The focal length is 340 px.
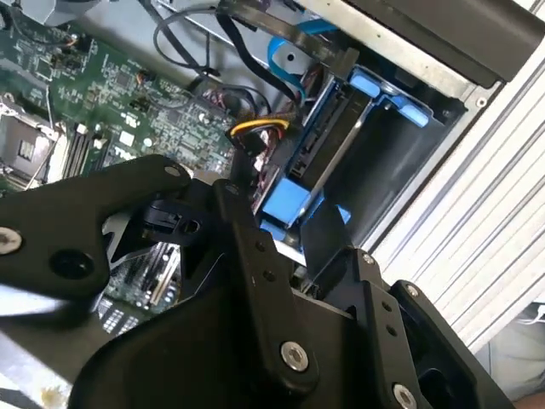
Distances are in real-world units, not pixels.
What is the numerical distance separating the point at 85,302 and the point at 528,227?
17.28 inches

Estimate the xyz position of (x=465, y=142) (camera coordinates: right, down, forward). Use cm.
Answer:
(19.7, -6.2, 34.0)

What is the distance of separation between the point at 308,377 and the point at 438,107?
0.559ft

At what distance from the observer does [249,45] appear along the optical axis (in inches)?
9.16

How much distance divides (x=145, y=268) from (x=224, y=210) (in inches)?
13.55

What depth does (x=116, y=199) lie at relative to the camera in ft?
0.278

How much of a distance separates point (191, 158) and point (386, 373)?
1.025 feet

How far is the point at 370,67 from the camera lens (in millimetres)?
181

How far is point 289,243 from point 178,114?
0.627 feet

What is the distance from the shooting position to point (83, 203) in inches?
3.06

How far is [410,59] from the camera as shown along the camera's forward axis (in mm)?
163

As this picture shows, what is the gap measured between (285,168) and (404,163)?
0.265 feet

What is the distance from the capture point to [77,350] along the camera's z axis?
0.060m

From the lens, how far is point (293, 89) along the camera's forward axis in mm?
232

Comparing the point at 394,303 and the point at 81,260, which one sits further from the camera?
the point at 394,303

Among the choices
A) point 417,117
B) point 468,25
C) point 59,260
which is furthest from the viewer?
point 417,117

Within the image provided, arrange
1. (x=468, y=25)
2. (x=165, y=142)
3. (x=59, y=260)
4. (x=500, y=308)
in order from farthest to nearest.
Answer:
(x=500, y=308) → (x=165, y=142) → (x=468, y=25) → (x=59, y=260)

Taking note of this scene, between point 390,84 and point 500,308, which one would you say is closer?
point 390,84

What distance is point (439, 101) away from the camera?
7.15 inches

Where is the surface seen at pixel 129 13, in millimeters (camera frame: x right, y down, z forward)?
(-136, -181, 317)

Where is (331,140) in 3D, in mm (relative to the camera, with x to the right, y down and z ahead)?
(36, -38, 201)

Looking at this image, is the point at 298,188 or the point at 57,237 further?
the point at 298,188

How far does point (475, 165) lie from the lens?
13.68 inches
